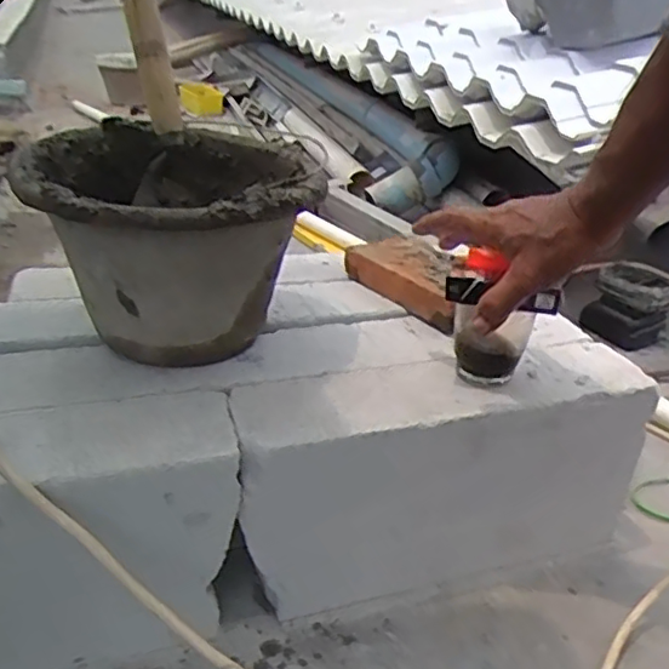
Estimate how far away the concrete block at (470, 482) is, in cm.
67.2
